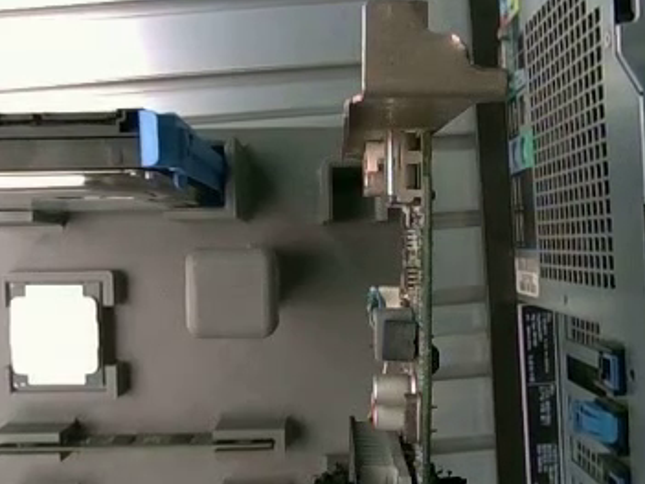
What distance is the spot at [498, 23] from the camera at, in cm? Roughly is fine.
36cm.
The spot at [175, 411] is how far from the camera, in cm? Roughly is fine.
37cm.
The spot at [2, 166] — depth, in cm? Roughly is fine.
23cm.
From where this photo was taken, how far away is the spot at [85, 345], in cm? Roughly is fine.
36cm.
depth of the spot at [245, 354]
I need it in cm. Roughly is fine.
37cm.
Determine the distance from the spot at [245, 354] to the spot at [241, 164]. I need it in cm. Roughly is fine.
10cm.
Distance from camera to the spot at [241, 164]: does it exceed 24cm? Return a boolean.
True
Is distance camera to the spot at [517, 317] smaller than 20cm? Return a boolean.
False
